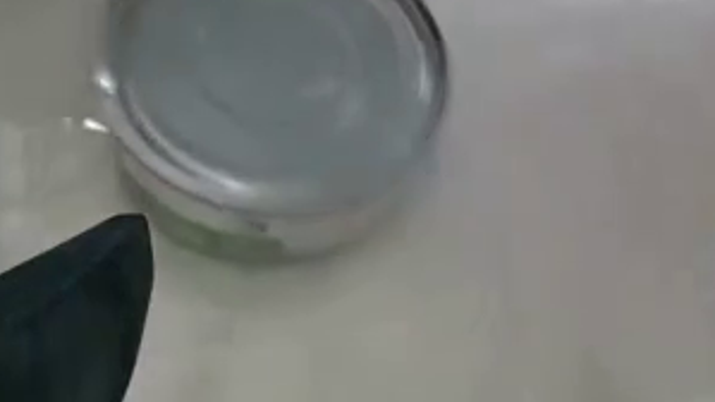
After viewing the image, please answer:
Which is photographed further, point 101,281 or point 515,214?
point 515,214

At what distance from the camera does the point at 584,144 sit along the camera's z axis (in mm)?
241

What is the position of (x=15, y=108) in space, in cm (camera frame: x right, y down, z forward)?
(-9.4, -2.6, 21.7)

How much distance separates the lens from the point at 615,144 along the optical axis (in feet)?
0.795

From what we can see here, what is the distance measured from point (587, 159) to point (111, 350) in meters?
0.177

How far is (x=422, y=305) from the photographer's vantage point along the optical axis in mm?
208

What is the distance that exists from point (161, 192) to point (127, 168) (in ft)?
0.041

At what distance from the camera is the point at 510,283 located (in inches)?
8.45

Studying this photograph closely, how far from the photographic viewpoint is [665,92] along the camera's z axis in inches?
10.09

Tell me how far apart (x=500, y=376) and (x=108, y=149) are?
0.120m

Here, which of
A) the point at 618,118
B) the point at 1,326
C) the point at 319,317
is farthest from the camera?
the point at 618,118

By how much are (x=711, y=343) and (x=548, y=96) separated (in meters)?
0.087

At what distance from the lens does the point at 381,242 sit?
21.4 centimetres

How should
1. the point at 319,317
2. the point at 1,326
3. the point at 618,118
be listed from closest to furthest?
the point at 1,326, the point at 319,317, the point at 618,118

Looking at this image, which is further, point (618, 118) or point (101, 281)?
point (618, 118)

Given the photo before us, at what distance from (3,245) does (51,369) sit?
0.429 feet

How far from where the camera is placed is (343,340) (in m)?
0.200

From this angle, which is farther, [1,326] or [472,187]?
[472,187]

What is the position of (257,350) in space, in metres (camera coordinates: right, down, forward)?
(-0.024, 0.036, 0.196)

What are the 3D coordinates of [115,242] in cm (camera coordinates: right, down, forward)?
(-2.9, 0.5, 9.6)

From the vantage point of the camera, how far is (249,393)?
7.51 inches

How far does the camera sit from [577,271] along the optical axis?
219 millimetres

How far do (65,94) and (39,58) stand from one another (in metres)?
0.015
